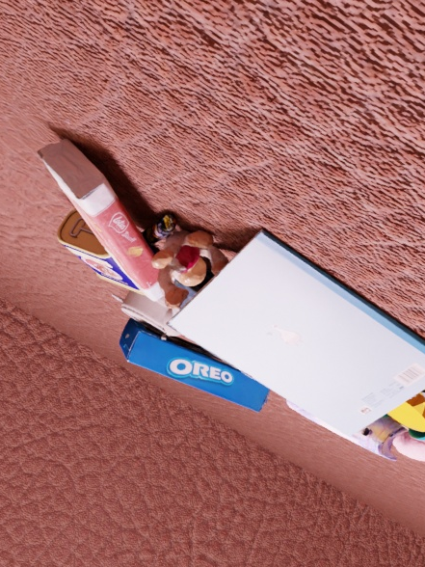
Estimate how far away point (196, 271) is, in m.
0.920
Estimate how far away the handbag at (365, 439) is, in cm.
123.8
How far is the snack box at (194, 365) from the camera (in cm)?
149.8
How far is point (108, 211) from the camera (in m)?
0.919
